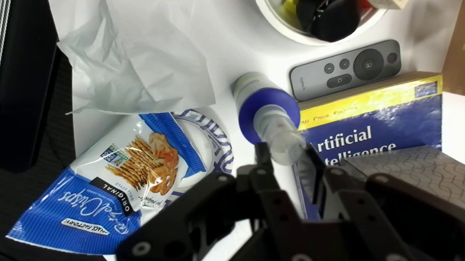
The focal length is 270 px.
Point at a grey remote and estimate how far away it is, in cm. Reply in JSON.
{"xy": [347, 70], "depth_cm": 33.5}
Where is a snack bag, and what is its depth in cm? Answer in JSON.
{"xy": [120, 181], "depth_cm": 29.4}
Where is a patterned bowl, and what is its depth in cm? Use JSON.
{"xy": [221, 145], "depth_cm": 32.4}
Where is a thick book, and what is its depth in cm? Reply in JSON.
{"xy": [348, 132], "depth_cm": 32.2}
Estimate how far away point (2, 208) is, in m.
1.23
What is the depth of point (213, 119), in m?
0.35
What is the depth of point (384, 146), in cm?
33.1
